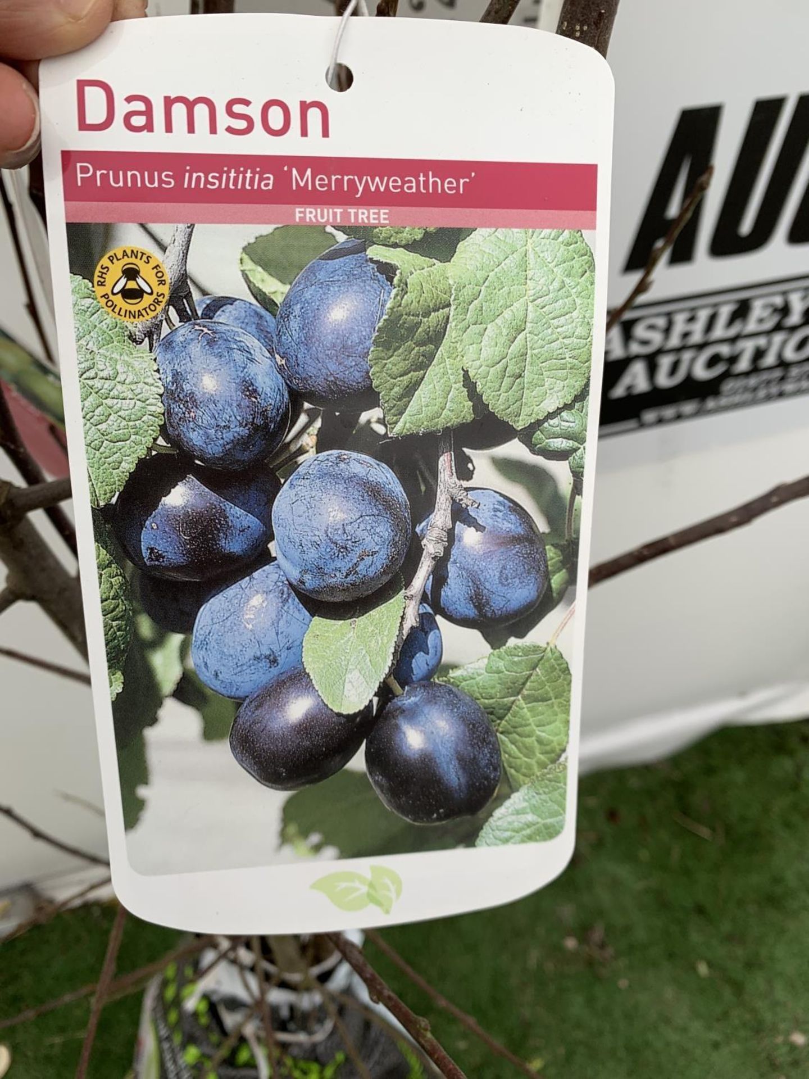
depth reading for the plant label tag = 0.166 meters
the plant label tag overall length = 0.139 meters
the plant label tag breadth = 0.079 meters
